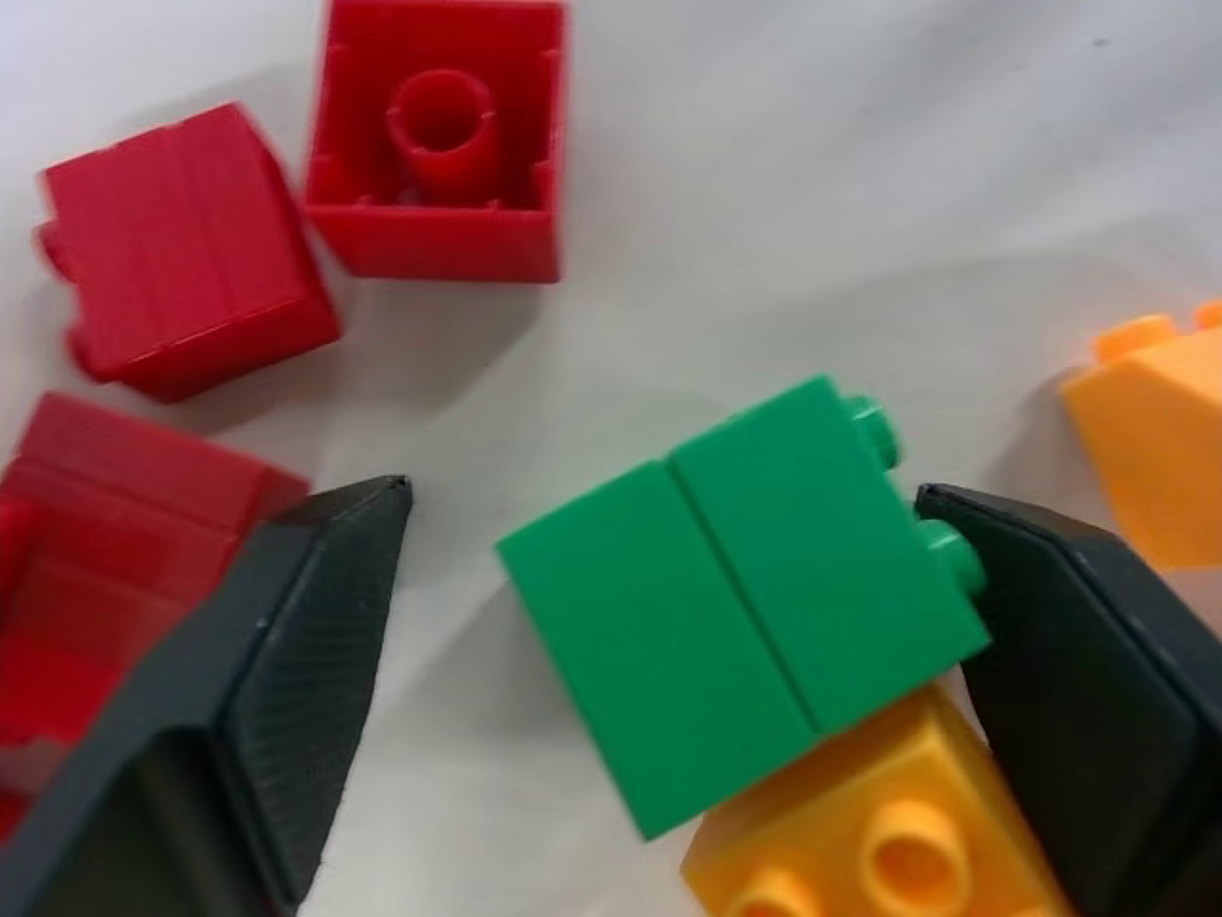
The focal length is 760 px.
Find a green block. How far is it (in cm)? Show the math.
Pixel: (694, 715)
Edges: (580, 500), (734, 792)
Apparent span = √((734 - 580)² + (792 - 500)²) = 330 px
Actual span ≈ 3.2 cm
Distance from the camera = focal length × actual span / apparent span = 760 × 3.2 / 330 = 7.4 cm
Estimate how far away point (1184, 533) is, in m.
0.092
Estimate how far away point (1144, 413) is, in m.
0.092
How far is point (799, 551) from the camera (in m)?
0.076
